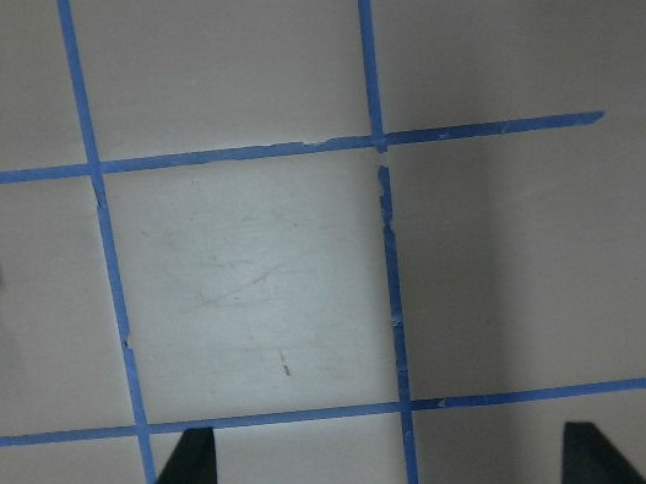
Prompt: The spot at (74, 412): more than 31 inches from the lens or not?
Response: No

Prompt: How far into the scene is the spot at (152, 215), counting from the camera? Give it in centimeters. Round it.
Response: Somewhere near 49 centimeters.

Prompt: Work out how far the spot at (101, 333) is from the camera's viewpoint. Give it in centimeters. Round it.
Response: 51 centimeters or so.

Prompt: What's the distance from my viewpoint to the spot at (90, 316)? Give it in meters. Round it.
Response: The camera is 0.51 meters from the spot at (90, 316).

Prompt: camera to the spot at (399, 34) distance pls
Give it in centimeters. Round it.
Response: Its depth is about 45 centimeters.

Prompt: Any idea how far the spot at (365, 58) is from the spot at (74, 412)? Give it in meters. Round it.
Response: roughly 0.41 meters

